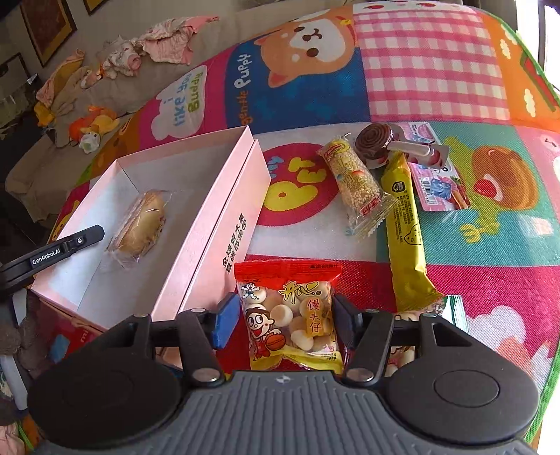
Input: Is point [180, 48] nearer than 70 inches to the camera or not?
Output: Yes
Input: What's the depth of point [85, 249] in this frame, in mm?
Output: Around 234 millimetres.
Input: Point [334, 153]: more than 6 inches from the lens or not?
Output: Yes
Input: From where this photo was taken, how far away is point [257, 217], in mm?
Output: The camera is 234 millimetres from point [257, 217].
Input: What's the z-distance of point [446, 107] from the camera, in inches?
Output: Estimated at 9.6 inches.
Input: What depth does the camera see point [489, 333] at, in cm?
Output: 12.3 centimetres.
